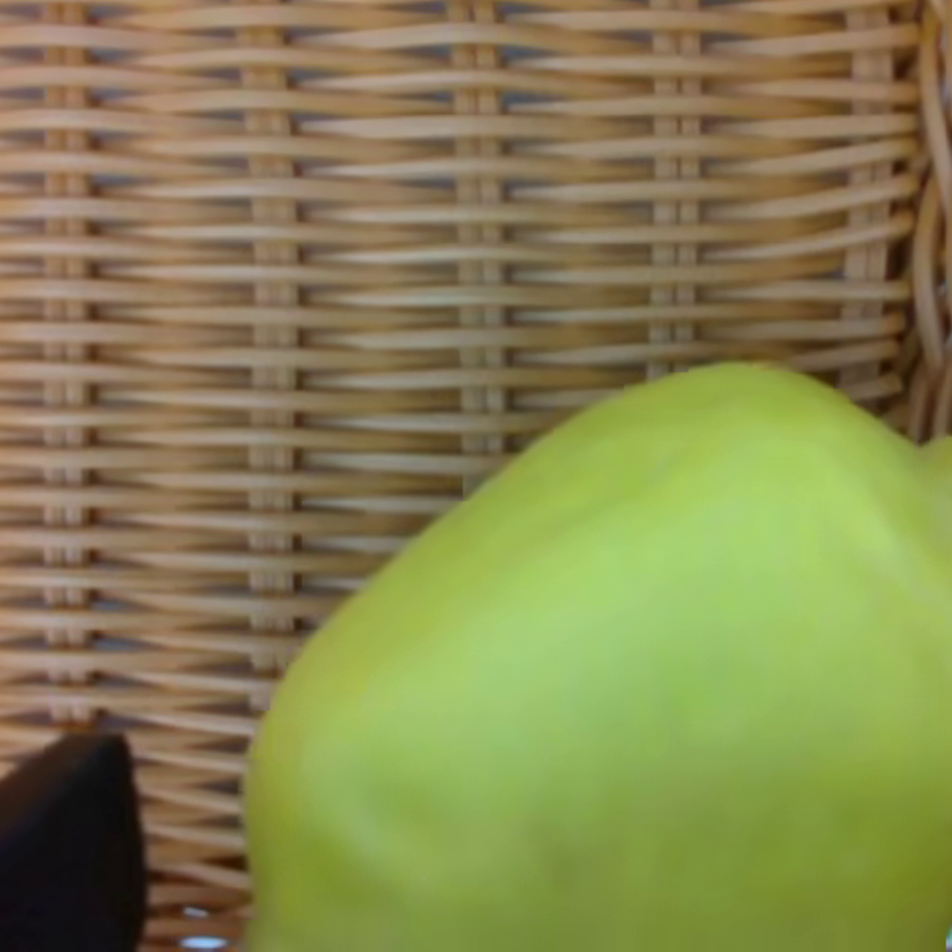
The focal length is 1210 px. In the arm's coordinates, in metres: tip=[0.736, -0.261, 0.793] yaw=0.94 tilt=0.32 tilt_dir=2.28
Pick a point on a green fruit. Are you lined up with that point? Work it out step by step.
Green fruit: pixel (717, 685)
Where the gripper would land: (604, 788)
Error right in the image ≈ 0.008 m
Error up in the image ≈ 0.014 m
Image right, in the arm's axes = (cos(yaw), sin(yaw)) = (cos(0.94), sin(0.94)) = (0.590, 0.808)
Image up, in the arm's axes = (-sin(yaw), cos(yaw)) = (-0.808, 0.590)
Move = error right * image right + error up * image up = 0.008 * (0.590, 0.808) + 0.014 * (-0.808, 0.590) = (-0.007, 0.015) m
Goal = tip + move = (0.736, -0.261) + (-0.007, 0.015) = (0.729, -0.246) m
Distance to move = sqrt((-0.007)^2 + 0.015^2) = 0.017 m
Lined up (within 0.02 m)? 0.017 < 0.02, so yes
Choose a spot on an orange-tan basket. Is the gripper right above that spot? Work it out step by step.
Orange-tan basket: pixel (274, 256)
Where the gripper would land: (604, 788)
Error right in the image ≈ -0.037 m
Error up in the image ≈ 0.055 m
Image right, in the arm's axes = (cos(yaw), sin(yaw)) = (cos(0.94), sin(0.94)) = (0.590, 0.808)
Image up, in the arm's axes = (-sin(yaw), cos(yaw)) = (-0.808, 0.590)
Move = error right * image right + error up * image up = -0.037 * (0.590, 0.808) + 0.055 * (-0.808, 0.590) = (-0.066, 0.003) m
Goal = tip + move = (0.736, -0.261) + (-0.066, 0.003) = (0.670, -0.258) m
Distance to move = sqrt((-0.066)^2 + 0.003^2) = 0.066 m
Lined up (within 0.02 m)? 0.066 >= 0.02, so no
